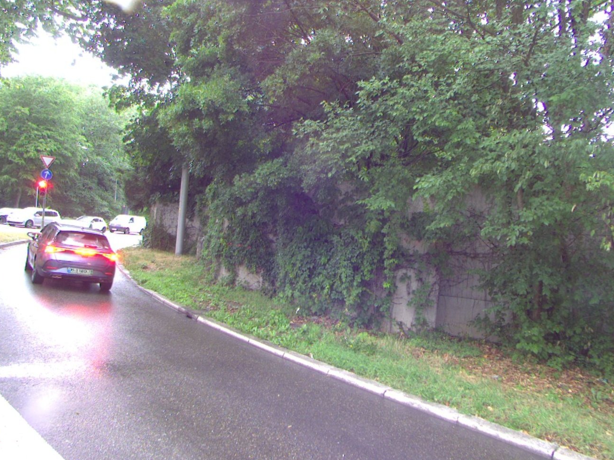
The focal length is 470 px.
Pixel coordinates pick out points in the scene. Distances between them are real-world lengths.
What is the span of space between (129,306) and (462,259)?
7.32 metres

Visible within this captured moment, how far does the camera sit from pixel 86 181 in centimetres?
6353

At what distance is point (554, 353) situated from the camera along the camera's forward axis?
740 centimetres

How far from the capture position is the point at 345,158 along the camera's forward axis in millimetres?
7197

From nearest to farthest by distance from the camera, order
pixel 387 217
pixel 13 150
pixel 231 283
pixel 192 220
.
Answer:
pixel 387 217 → pixel 231 283 → pixel 192 220 → pixel 13 150

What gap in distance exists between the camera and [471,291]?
10064 millimetres

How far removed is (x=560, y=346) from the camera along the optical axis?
764 centimetres

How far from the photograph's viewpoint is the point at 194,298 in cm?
1175

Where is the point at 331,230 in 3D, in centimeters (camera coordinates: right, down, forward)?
(52, 1, 999)

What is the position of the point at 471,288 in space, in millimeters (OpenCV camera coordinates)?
(3563, 1223, 10079)

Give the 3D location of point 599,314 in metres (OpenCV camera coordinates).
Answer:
(4.62, 1.28, 7.32)

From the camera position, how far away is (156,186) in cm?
2645

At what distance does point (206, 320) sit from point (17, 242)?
53.0 feet

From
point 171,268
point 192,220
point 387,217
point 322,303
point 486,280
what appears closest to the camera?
point 387,217

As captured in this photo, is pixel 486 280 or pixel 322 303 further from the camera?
pixel 322 303

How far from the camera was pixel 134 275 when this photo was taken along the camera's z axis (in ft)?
49.9

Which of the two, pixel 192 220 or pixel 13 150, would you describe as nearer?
pixel 192 220

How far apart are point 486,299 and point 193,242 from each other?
17.6 meters

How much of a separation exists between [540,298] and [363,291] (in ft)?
10.6

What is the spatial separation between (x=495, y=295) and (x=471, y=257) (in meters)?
1.36

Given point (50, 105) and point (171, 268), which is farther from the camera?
point (50, 105)

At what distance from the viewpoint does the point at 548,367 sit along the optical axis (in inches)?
292

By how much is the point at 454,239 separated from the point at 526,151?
372 centimetres
